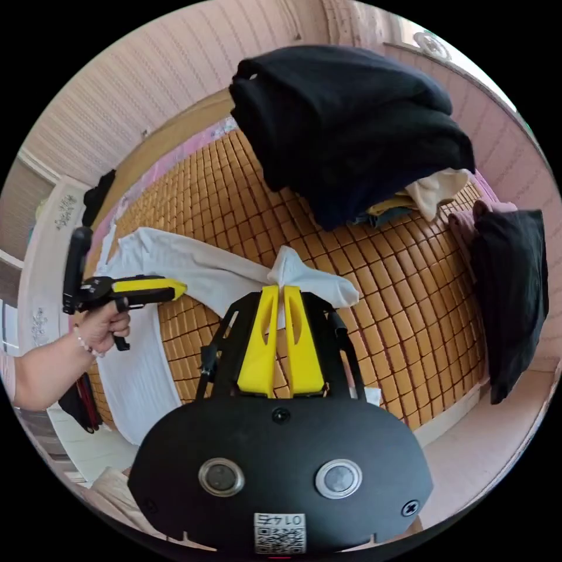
[request] Give me the depth of pixel (336, 418).
[reply] 0.041m
[request] Pixel (218, 316) and pixel (399, 331): which of them is farther from the lens?
[reply] pixel (218, 316)
[request] Pixel (249, 224) is how far from pixel (381, 216)?
[reply] 0.226m
[request] How far is pixel (410, 366) from where the picture was taken?
[reply] 0.183m
[request] Range to pixel (381, 216)?
[reply] 0.201m
[request] How far from pixel (336, 418) is pixel (324, 178)?
[reply] 0.166m
[request] Work out how far pixel (399, 331) is from pixel (410, 366).
[reply] 0.062m
[request] Say the depth of pixel (324, 178).
[reply] 0.127m
